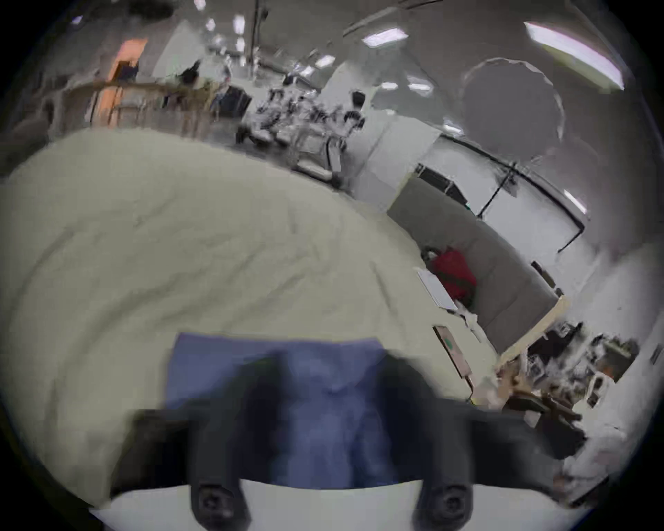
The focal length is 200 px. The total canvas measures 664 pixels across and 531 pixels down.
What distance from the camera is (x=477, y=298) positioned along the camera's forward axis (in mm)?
724

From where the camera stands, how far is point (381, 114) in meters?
2.927

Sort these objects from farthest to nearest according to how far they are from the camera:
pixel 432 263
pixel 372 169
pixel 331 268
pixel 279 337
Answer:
pixel 372 169
pixel 432 263
pixel 331 268
pixel 279 337

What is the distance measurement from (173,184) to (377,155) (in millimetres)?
3366

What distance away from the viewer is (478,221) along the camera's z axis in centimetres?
79.2

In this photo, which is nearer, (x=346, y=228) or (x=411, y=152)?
(x=346, y=228)

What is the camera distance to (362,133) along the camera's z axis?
128.28 inches

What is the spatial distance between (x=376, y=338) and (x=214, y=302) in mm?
250

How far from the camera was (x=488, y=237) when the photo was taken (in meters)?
0.731

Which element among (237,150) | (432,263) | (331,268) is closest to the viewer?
(331,268)

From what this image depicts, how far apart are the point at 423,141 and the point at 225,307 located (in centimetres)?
320.1

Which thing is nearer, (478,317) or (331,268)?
(331,268)

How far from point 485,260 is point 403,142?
8.881ft

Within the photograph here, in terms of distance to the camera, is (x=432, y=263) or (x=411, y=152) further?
(x=411, y=152)

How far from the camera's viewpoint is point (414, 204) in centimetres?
113.5

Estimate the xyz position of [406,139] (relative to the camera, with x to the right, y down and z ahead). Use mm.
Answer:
(1167, -1994, 2536)

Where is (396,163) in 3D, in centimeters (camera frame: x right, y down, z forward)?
(99.4, -159.2, 267.5)

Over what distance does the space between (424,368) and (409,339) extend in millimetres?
67

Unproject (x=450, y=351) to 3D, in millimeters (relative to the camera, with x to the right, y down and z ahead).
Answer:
(296, 214, 406)

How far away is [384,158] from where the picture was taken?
2843 mm

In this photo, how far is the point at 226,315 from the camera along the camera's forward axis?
0.195m

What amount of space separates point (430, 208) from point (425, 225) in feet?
0.341

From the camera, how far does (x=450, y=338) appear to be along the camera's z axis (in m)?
0.452
